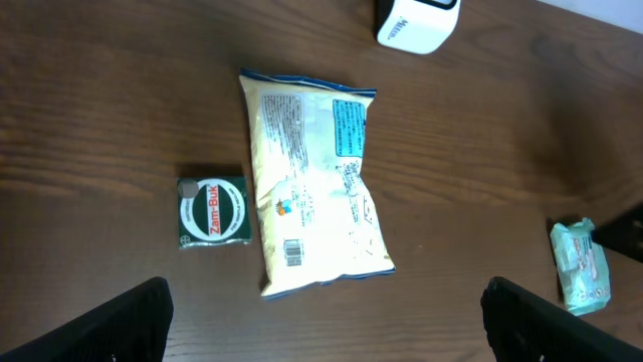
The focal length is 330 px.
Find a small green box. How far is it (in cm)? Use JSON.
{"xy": [213, 197], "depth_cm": 29.5}
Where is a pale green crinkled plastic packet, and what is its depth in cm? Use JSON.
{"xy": [581, 262], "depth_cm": 44.5}
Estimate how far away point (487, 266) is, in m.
0.421
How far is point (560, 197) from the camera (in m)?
0.489
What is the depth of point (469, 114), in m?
0.453
